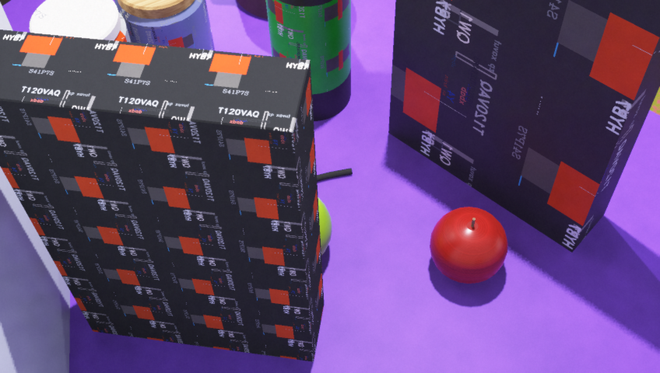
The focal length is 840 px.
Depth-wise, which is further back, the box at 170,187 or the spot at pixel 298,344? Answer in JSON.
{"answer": "spot at pixel 298,344"}
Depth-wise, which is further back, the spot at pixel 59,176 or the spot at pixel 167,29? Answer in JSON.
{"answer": "spot at pixel 167,29"}
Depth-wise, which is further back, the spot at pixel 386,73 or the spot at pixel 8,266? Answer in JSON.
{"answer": "spot at pixel 386,73"}
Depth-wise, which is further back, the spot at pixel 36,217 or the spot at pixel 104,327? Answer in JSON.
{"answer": "spot at pixel 104,327"}
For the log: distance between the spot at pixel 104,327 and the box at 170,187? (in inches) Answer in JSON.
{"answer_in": 9.3}
